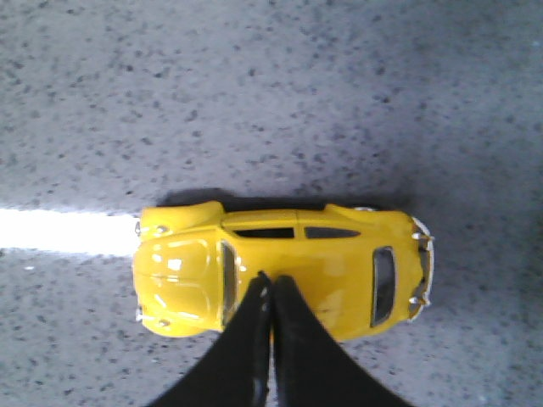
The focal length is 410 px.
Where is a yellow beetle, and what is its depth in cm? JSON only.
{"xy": [359, 263], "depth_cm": 13.3}
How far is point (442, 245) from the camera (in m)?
0.17
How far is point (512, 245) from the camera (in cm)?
16.6
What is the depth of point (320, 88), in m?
0.16
